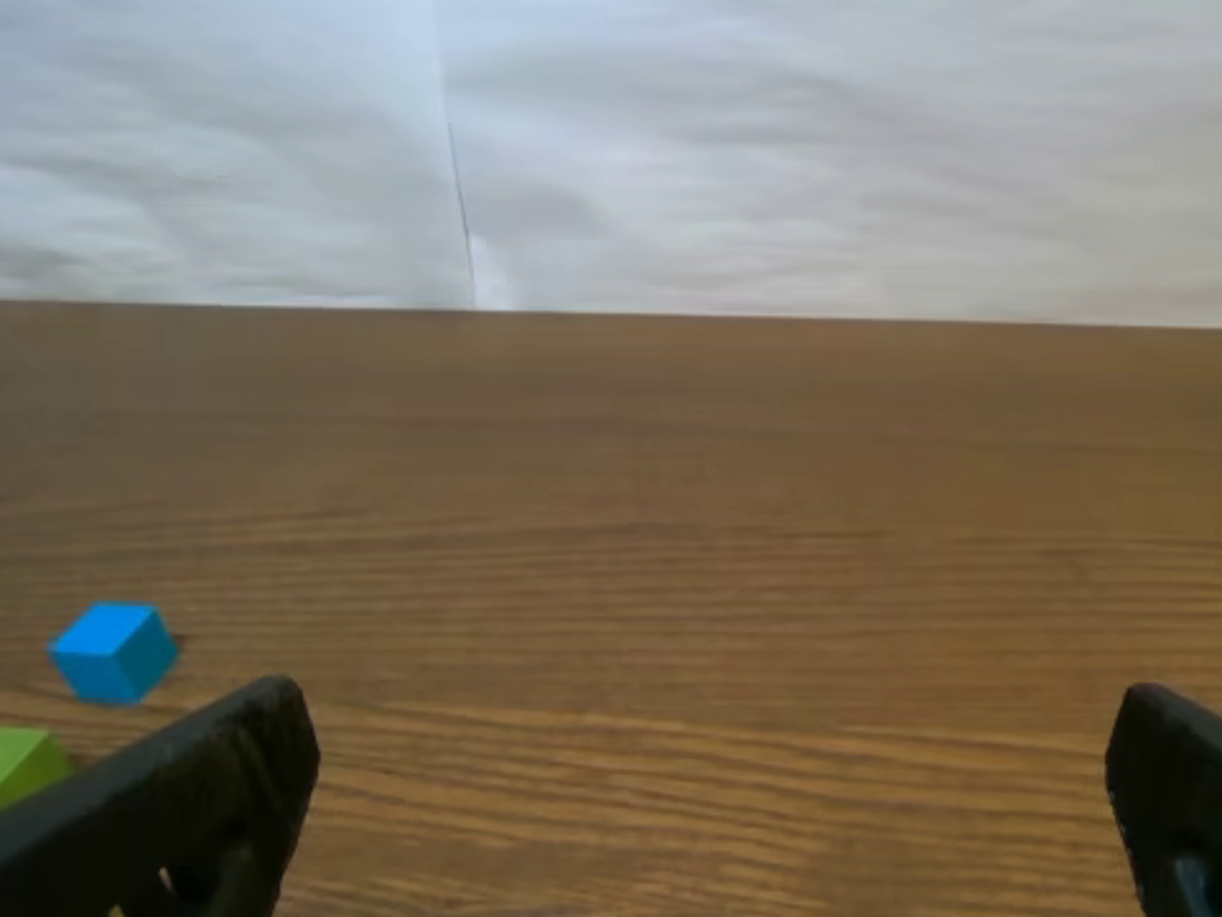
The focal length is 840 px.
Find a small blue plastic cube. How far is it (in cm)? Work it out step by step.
Position in the image: (113, 653)
Endpoints: (85, 617), (148, 690)
Size in pixels = √((148 − 85)² + (690 − 617)²) = 96 px
True size ≈ 3.7 cm
Depth = focal length × true size / size in pixels = 840 × 3.7 / 96 = 32.4 cm
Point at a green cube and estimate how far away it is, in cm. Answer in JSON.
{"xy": [6, 762], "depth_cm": 26.5}
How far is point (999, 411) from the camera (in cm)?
51.5
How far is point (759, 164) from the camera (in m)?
0.573
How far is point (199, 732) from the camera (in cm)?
8.2
